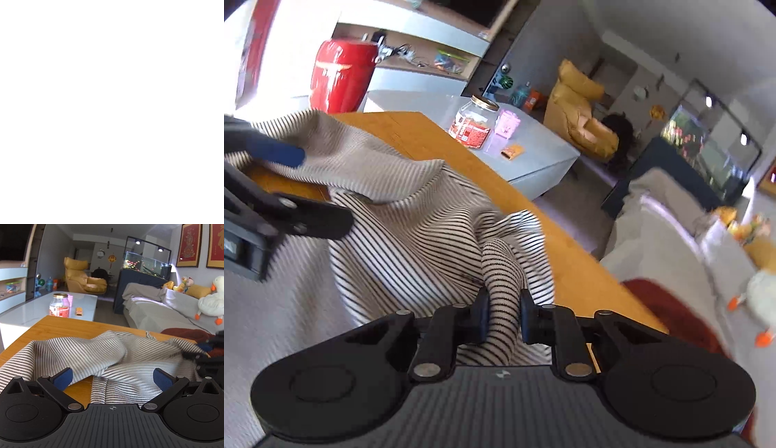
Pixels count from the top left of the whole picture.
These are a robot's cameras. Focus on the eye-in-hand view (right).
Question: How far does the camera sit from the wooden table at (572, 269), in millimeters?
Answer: 304 millimeters

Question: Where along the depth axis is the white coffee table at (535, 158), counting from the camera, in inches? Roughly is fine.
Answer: 36 inches

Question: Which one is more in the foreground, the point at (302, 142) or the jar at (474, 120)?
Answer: The point at (302, 142)

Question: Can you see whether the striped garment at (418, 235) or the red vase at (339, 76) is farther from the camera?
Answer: The red vase

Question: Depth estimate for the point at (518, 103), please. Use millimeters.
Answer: 3673 millimeters

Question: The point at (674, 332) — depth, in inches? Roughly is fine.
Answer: 15 inches

